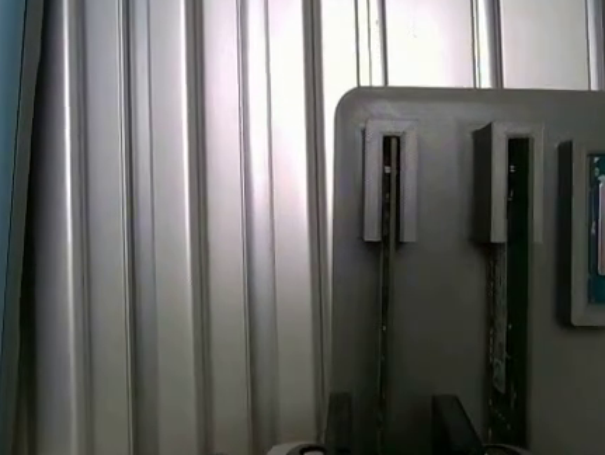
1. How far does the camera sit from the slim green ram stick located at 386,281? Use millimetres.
170
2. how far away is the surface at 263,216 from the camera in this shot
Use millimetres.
191
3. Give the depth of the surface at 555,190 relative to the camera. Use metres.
0.172
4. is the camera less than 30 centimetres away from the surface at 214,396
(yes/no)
yes
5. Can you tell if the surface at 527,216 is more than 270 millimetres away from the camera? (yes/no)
no
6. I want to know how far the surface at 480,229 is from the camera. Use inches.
6.6
